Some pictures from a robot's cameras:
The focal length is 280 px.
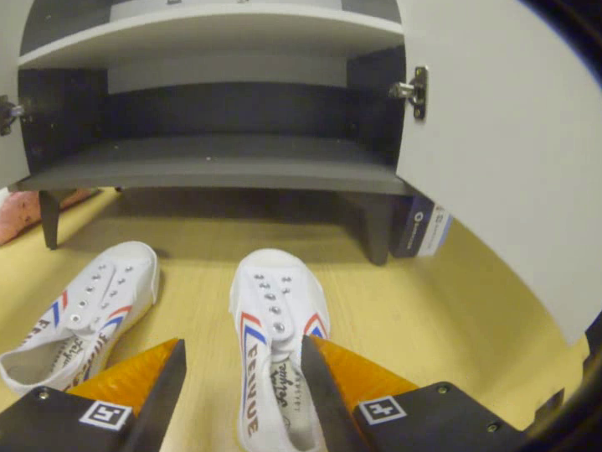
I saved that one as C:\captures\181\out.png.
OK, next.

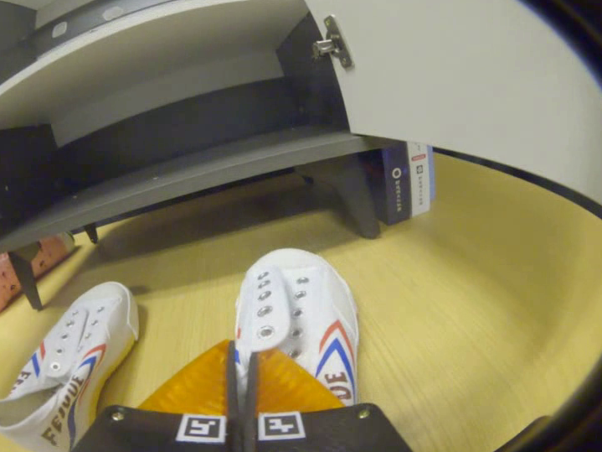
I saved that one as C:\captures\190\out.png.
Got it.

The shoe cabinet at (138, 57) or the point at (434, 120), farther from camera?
shoe cabinet at (138, 57)

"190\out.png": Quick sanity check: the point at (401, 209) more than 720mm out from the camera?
nope

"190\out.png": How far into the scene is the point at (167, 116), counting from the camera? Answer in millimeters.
401

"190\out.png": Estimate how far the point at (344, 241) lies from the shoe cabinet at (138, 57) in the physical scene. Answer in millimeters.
359

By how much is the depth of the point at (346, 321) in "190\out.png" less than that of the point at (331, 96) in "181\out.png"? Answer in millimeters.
300

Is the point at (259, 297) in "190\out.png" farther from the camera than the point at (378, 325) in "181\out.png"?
nope

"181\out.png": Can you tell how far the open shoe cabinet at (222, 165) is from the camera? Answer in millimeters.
254

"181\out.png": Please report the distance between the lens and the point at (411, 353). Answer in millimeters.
203

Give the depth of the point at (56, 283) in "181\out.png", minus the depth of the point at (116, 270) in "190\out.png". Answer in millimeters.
-87

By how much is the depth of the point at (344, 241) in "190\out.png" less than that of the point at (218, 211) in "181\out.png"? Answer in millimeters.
105

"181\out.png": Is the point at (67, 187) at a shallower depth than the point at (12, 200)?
yep

